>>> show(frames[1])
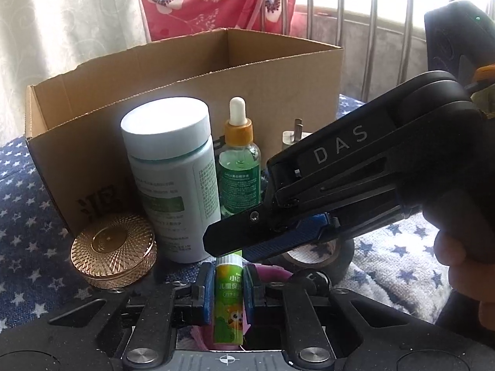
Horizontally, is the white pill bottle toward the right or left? left
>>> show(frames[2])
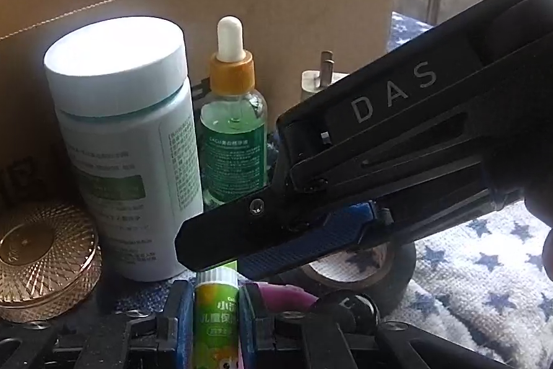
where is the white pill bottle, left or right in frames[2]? left
